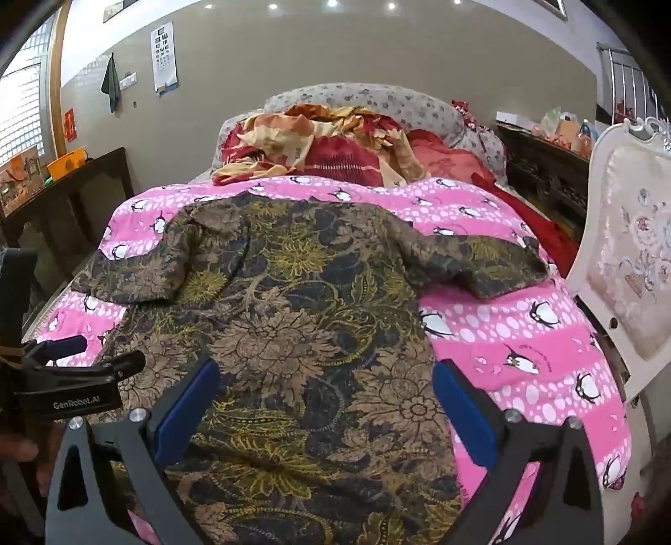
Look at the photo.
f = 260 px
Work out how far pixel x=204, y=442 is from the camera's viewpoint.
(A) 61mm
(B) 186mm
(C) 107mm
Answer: B
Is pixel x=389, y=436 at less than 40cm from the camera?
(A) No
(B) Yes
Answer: B
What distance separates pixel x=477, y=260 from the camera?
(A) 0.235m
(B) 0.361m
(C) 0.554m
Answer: B
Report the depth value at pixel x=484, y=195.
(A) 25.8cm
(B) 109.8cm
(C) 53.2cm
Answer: C
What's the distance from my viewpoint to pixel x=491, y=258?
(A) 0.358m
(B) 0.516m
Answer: A
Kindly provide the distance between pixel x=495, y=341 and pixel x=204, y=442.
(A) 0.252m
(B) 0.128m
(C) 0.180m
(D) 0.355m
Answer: D
